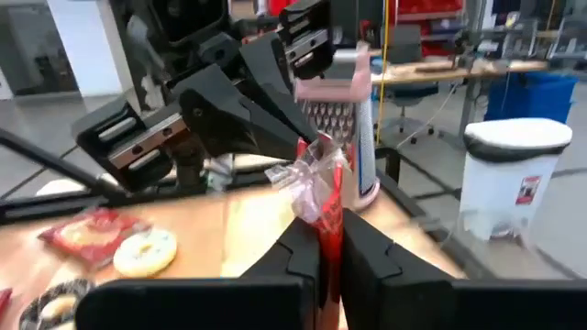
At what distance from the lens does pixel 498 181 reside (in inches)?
57.42

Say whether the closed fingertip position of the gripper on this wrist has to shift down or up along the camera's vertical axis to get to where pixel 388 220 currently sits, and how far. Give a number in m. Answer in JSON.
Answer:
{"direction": "down", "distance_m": 0.069}

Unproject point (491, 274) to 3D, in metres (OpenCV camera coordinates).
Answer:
(0.230, 0.126, 0.343)

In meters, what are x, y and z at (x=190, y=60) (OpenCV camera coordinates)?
(-0.069, -0.070, 0.195)

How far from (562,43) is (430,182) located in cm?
417.6

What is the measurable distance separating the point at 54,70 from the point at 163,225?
5.43m

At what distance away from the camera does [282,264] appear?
0.06m

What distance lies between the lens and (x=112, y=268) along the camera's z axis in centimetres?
42.3

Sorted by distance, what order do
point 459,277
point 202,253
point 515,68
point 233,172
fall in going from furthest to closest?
1. point 515,68
2. point 233,172
3. point 202,253
4. point 459,277

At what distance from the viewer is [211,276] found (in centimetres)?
41.7

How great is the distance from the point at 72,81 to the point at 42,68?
0.41 m

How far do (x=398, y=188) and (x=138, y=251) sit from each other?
438 millimetres

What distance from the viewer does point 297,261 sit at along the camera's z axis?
0.212 feet

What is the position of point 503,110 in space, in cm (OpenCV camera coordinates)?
(187.7, -50.6, 263.9)

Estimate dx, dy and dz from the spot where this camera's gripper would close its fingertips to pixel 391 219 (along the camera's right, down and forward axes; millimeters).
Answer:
(148, 68, 374)

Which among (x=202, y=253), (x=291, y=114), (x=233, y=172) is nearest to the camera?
(x=291, y=114)

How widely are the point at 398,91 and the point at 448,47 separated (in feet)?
3.38

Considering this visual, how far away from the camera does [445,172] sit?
2334 millimetres

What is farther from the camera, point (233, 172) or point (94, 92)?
point (94, 92)

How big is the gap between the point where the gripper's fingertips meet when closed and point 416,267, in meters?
0.05

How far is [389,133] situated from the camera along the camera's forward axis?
3093 millimetres

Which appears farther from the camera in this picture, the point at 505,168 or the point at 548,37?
the point at 548,37

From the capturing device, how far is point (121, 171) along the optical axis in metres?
0.18

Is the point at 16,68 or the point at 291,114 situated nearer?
the point at 291,114

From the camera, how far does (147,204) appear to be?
58.1 centimetres

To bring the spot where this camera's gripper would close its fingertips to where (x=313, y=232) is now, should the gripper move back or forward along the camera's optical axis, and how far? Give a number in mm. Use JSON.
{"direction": "back", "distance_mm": 28}

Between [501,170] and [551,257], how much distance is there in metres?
0.54
